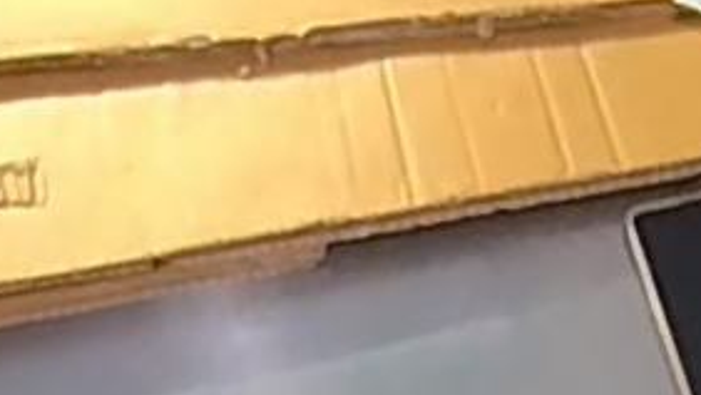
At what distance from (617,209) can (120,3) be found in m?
0.272

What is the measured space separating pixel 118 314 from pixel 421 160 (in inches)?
6.30

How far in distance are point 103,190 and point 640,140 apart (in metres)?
0.256

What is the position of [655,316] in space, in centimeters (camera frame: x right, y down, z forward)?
(13.8, 5.4, 63.3)

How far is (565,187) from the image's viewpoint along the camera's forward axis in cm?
65.9

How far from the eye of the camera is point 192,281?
0.670 meters

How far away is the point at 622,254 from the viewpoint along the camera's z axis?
653mm

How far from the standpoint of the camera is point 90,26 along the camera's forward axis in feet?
2.372

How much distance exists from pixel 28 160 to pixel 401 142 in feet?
0.592

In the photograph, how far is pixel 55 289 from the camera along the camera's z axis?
66.3cm

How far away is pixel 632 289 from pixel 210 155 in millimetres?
209

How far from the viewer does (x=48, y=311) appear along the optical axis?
666 millimetres

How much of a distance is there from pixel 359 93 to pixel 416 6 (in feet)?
0.180

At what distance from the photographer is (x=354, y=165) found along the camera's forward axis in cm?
66.9

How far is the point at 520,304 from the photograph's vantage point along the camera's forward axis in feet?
2.135

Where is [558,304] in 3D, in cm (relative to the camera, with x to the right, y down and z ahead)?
(9.5, 4.9, 64.7)

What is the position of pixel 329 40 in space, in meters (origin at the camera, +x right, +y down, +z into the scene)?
(-0.010, -0.079, 0.714)

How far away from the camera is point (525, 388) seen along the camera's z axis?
62.7 centimetres
